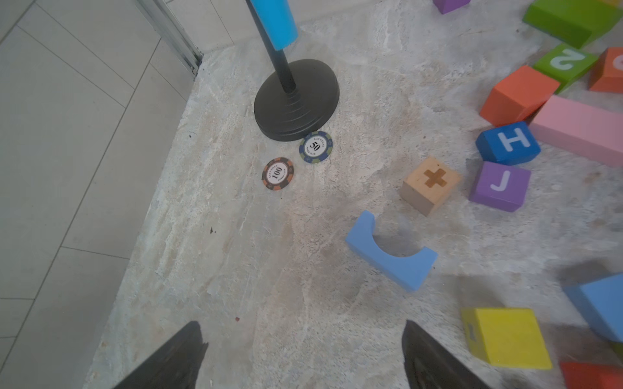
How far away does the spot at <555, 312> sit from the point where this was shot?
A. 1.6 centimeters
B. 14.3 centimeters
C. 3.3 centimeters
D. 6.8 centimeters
B.
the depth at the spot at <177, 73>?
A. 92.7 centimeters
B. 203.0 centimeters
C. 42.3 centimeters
C.
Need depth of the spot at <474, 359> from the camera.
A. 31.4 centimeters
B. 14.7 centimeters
B.
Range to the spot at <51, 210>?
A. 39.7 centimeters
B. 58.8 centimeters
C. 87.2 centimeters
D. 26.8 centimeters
D.
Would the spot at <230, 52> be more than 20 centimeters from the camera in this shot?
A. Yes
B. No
A.
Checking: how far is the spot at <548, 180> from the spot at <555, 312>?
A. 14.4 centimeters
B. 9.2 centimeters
B.
